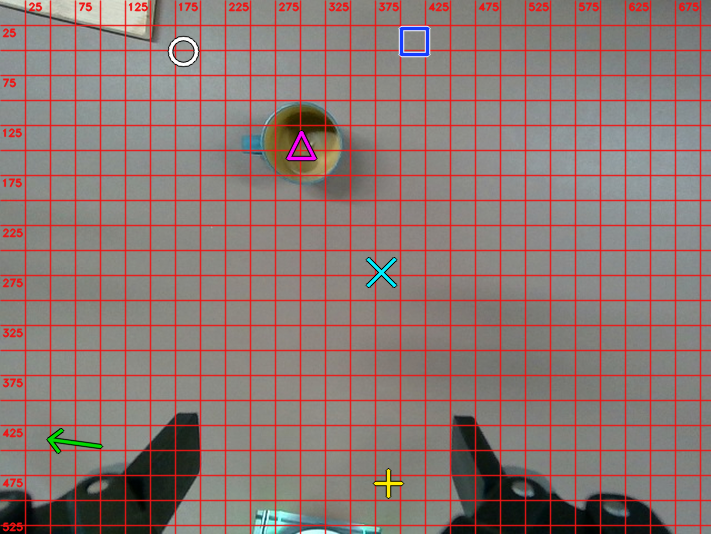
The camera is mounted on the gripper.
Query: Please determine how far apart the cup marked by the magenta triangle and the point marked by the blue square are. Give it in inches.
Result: About 7.1 inches apart.
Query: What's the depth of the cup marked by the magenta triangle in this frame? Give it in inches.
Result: About 20.7 inches.
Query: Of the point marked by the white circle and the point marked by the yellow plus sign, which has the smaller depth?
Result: Looks like the point marked by the white circle.
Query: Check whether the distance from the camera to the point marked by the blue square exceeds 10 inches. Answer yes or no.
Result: yes
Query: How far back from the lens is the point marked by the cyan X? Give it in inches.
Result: It's 22.4 inches away.
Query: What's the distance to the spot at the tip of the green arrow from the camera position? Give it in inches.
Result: It's about 24.5 inches away.
